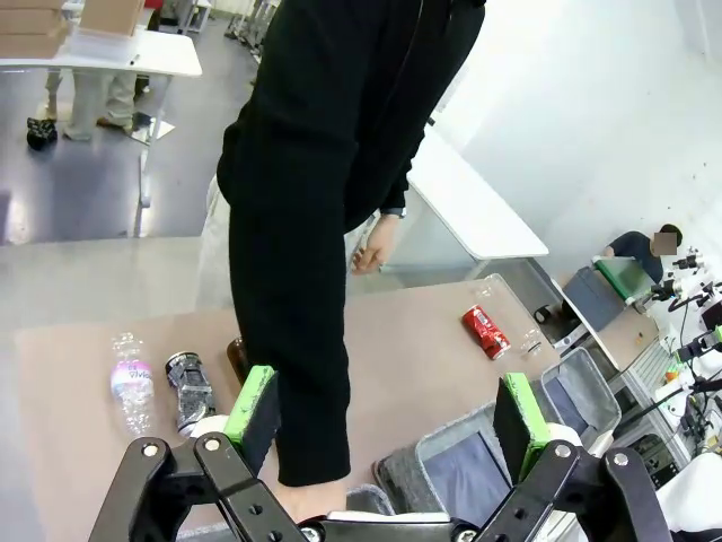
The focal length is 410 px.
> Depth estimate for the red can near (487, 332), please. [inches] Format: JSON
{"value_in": 35.2}
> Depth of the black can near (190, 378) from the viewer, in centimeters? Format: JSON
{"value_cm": 49.0}
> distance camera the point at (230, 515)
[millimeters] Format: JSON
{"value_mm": 76}
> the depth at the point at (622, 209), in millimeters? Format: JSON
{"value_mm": 2877}
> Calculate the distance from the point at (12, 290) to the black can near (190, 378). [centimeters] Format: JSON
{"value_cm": 143.1}
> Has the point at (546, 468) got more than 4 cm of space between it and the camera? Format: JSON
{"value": true}
